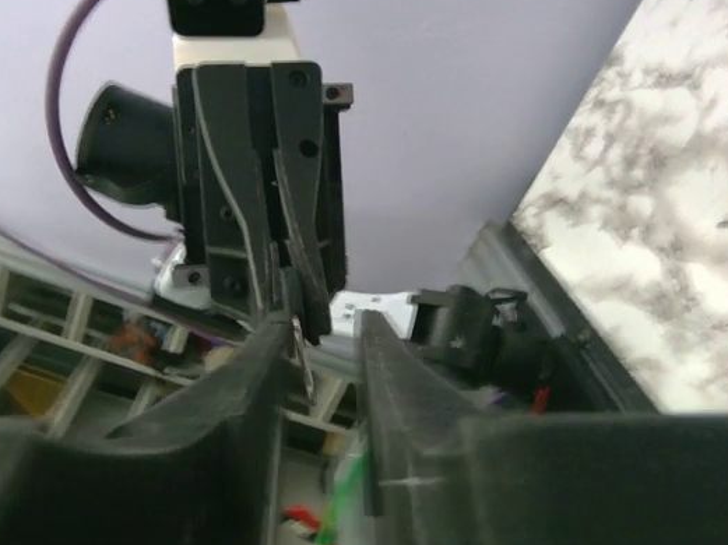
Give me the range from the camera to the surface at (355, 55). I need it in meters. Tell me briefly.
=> It's about 0.68 meters away.
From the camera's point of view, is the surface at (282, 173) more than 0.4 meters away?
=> no
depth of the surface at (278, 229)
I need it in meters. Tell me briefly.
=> I'd say 0.20 meters.
